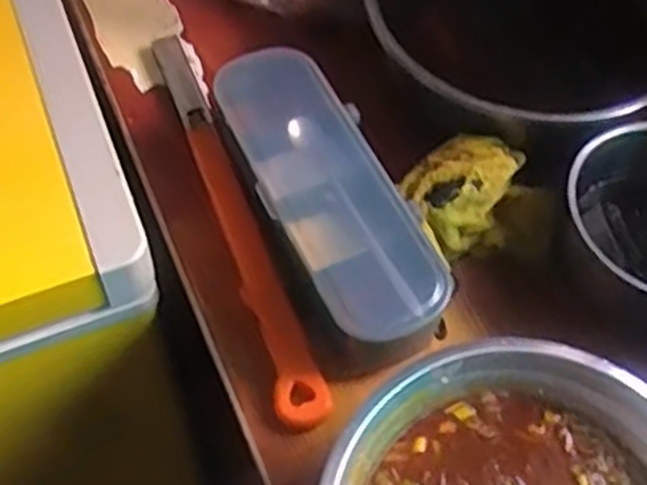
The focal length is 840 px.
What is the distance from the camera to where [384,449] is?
1.783 feet

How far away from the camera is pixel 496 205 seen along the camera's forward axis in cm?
65.3

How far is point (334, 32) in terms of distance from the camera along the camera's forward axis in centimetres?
80.5

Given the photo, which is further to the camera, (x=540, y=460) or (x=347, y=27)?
(x=347, y=27)

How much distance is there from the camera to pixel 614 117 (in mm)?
621

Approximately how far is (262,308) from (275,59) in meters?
0.205

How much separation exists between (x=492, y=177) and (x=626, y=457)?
215mm

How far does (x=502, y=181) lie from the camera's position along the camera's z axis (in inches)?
24.87

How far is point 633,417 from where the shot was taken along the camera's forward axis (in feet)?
1.808

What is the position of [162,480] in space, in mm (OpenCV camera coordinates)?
(-227, 335, 1210)

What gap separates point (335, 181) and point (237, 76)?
0.460 ft

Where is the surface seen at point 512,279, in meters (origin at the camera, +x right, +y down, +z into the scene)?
(0.152, 0.029, 0.673)

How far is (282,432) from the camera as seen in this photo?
0.595m

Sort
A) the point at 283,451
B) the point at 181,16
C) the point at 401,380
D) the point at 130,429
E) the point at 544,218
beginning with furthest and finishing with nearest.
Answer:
the point at 130,429
the point at 181,16
the point at 544,218
the point at 283,451
the point at 401,380

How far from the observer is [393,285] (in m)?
0.565

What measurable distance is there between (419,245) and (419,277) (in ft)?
0.087

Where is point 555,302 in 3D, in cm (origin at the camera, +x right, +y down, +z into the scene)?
(18.6, 4.7, 67.2)

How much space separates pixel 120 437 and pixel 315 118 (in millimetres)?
682

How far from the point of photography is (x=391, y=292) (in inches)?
22.23

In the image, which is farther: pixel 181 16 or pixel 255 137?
pixel 181 16

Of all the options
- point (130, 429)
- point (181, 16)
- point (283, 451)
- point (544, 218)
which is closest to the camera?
point (283, 451)

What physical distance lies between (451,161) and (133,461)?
0.761m

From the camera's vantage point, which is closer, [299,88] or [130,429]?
[299,88]
